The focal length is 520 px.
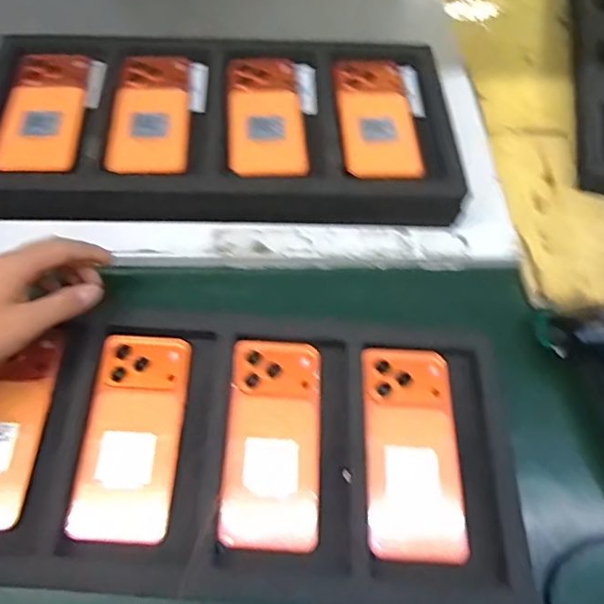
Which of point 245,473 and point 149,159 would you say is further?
point 149,159

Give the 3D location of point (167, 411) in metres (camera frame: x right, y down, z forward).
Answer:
(-0.115, 0.092, 0.451)

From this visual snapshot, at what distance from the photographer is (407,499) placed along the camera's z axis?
17.19 inches

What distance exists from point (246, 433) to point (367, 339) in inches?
5.40

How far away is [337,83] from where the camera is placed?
0.560m

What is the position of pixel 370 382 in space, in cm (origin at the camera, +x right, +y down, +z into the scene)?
(5.9, 7.0, 47.5)

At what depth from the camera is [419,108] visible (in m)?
0.564

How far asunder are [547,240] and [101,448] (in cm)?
48.2

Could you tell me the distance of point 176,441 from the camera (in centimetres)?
44.3

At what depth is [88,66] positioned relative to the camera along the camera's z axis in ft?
1.786

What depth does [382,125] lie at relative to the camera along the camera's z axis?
0.533 metres

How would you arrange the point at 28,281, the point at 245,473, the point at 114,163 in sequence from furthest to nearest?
the point at 114,163 > the point at 245,473 > the point at 28,281

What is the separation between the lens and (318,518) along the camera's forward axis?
42.6cm

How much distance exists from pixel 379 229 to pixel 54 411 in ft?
1.142

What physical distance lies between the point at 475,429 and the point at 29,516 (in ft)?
1.204

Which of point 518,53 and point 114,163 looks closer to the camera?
point 114,163

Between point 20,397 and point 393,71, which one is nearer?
point 20,397

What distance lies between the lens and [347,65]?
57.2 centimetres

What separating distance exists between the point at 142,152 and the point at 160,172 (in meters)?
0.029

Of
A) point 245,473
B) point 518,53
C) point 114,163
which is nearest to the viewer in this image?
point 245,473

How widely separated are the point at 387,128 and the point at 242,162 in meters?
0.155

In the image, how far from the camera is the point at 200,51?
0.571 meters

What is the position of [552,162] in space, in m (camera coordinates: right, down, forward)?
(0.291, -0.165, 0.617)
